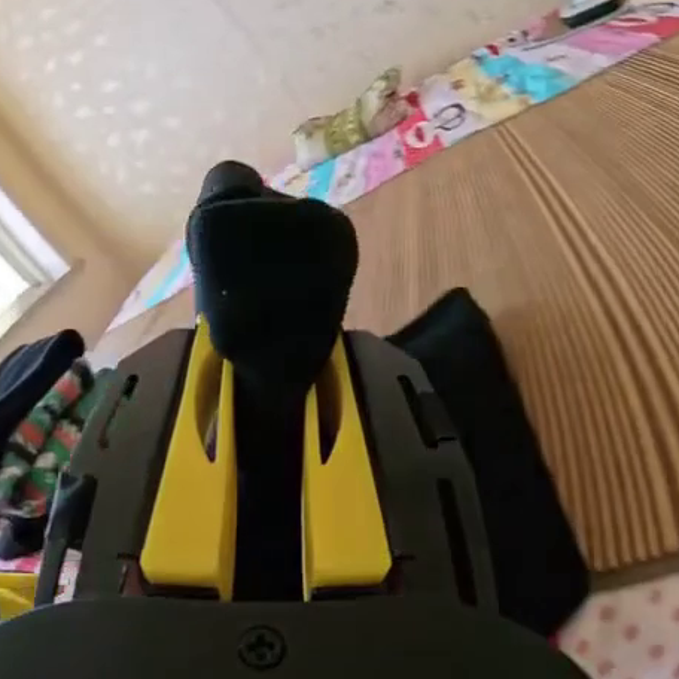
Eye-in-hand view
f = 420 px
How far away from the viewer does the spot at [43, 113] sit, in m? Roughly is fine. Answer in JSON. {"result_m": 1.57}
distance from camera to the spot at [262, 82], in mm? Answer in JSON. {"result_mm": 1425}
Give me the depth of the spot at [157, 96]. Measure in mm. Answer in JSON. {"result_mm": 1494}
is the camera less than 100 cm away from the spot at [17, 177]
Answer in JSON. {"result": false}
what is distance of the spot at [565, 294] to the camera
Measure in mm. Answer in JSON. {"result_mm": 359}
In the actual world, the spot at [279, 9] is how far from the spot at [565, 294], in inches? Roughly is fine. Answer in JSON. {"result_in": 59}
